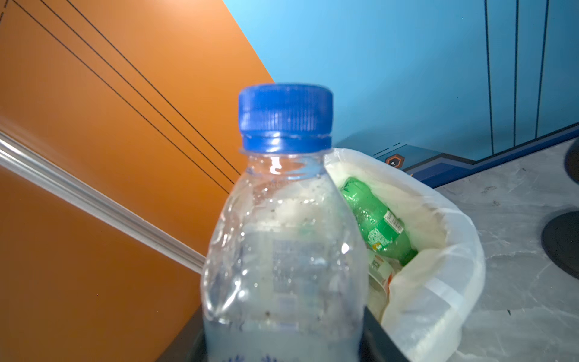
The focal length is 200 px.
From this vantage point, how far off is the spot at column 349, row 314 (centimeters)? 6.4 cm, roughly.
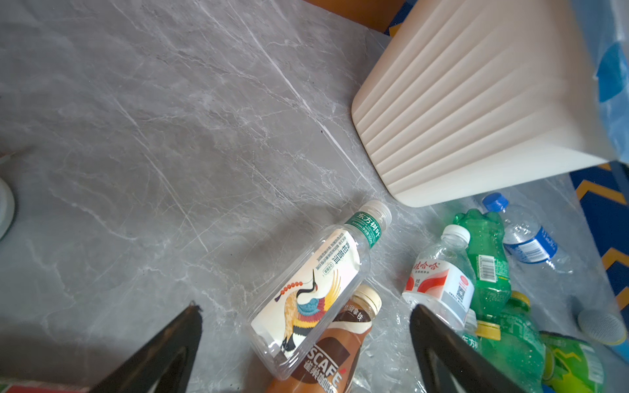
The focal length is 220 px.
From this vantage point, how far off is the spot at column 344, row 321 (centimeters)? 22.9 cm, roughly.
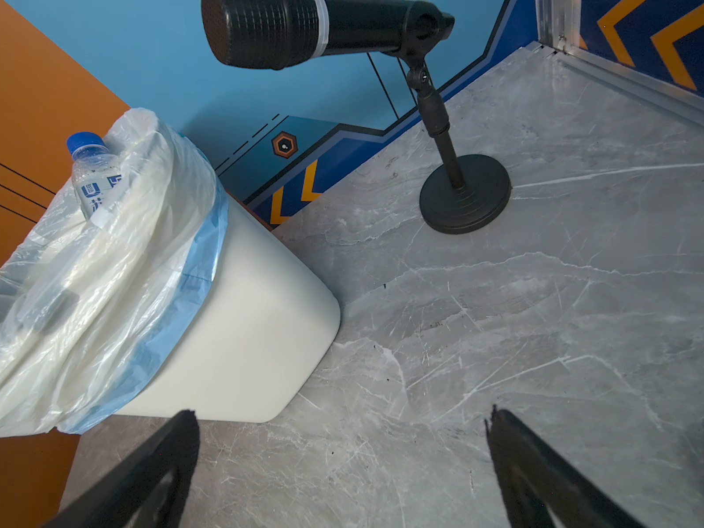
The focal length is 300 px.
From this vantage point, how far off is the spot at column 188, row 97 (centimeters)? 42.1 cm, roughly.
